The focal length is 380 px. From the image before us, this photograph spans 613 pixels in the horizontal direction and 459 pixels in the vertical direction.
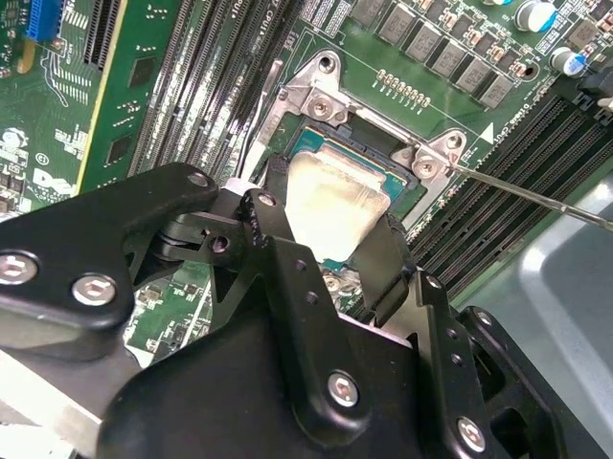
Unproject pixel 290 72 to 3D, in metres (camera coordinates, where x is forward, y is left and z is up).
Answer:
(0.131, 0.005, 0.054)

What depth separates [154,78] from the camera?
127 mm

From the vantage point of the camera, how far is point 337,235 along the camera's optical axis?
0.155 metres

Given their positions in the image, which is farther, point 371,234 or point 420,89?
point 371,234

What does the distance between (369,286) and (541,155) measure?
0.082 m

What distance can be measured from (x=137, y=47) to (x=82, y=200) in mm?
55

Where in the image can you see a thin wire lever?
(536, 199)

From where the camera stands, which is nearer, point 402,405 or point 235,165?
point 402,405

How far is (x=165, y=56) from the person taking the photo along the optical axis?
125 mm

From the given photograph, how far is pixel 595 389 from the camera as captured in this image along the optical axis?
0.125 m

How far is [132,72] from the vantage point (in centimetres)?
11.1

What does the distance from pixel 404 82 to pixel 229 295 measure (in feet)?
0.304

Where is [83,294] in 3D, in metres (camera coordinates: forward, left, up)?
(0.059, 0.034, -0.010)

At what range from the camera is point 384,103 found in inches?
5.35

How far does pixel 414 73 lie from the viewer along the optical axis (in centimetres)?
12.9

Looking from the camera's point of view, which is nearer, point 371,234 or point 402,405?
point 402,405

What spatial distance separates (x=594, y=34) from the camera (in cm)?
12.0
